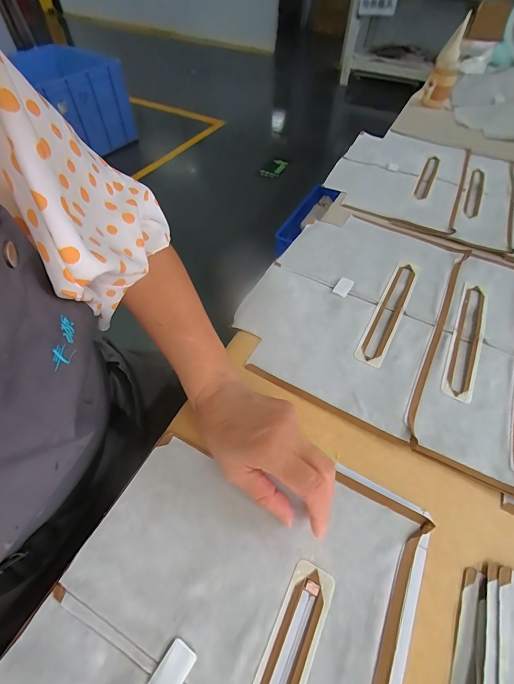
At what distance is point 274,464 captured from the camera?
24.8cm

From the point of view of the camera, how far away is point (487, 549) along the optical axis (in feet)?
0.894

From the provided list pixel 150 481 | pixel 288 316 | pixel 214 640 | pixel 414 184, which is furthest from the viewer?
pixel 414 184

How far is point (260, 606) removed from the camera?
244 mm

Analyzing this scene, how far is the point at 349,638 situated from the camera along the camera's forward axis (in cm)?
23.4

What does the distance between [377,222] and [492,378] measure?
0.306 metres

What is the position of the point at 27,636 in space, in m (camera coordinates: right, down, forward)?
(-0.160, 0.205, 0.226)

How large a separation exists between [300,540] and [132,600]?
0.441 ft

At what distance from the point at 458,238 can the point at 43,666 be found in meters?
0.669

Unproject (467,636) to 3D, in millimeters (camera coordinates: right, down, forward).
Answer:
(155, 218, 239)

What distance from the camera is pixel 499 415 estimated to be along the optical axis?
0.340m

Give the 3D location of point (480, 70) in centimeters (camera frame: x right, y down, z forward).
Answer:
(65.6, -79.7, 95.0)

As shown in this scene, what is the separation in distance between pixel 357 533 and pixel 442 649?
0.289ft

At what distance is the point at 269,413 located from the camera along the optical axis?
0.278 metres

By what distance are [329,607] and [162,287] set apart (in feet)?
0.988

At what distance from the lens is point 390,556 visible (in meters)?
0.264

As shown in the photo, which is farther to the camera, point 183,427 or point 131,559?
point 183,427

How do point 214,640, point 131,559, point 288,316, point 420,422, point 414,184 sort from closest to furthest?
1. point 214,640
2. point 131,559
3. point 420,422
4. point 288,316
5. point 414,184

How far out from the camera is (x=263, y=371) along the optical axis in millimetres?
363

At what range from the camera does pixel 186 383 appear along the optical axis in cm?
30.5

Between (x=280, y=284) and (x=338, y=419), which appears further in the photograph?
(x=280, y=284)

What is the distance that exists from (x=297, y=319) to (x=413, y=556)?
0.259 metres

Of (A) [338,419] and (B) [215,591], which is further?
(A) [338,419]
